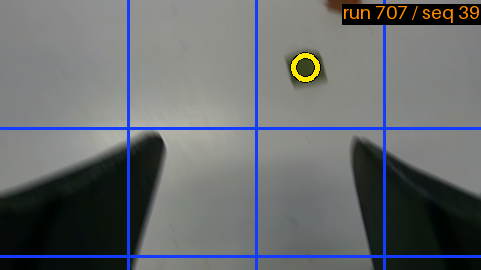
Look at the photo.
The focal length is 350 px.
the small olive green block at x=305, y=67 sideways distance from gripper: Right: 1.6 inches
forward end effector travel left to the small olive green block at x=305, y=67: 6.9 inches
